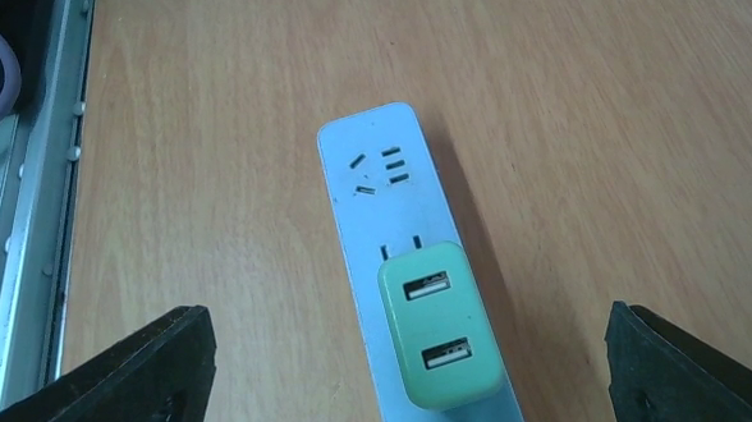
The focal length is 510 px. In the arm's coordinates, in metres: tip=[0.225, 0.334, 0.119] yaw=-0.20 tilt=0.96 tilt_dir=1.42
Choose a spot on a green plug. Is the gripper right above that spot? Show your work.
Green plug: at (439, 344)
Spot straight below the gripper: (420, 358)
Gap right in the picture: about 0.005 m
Gap up in the picture: about 0.003 m
Picture right, in the arm's axes = (cos(yaw), sin(yaw)) = (cos(-0.20), sin(-0.20)) = (0.980, -0.199)
Picture up, in the arm's axes = (-sin(yaw), cos(yaw)) = (0.199, 0.980)
Move = gap right * picture right + gap up * picture up = 0.005 * (0.980, -0.199) + 0.003 * (0.199, 0.980) = (0.005, 0.002) m
New position = tip + move = (0.225, 0.334) + (0.005, 0.002) = (0.230, 0.336) m
Distance to move = sqrt(0.005^2 + 0.002^2) = 0.005 m
Lined up (within 0.02 m)? 0.005 < 0.02, so yes
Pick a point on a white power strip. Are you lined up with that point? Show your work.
White power strip: at (371, 178)
Spot straight below the gripper: (420, 358)
Gap right in the picture: about -0.022 m
Gap up in the picture: about 0.073 m
Picture right, in the arm's axes = (cos(yaw), sin(yaw)) = (cos(-0.20), sin(-0.20)) = (0.980, -0.199)
Picture up, in the arm's axes = (-sin(yaw), cos(yaw)) = (0.199, 0.980)
Move = gap right * picture right + gap up * picture up = -0.022 * (0.980, -0.199) + 0.073 * (0.199, 0.980) = (-0.007, 0.076) m
New position = tip + move = (0.225, 0.334) + (-0.007, 0.076) = (0.218, 0.410) m
Distance to move = sqrt((-0.007)^2 + 0.076^2) = 0.076 m
Lined up (within 0.02 m)? 0.076 >= 0.02, so no
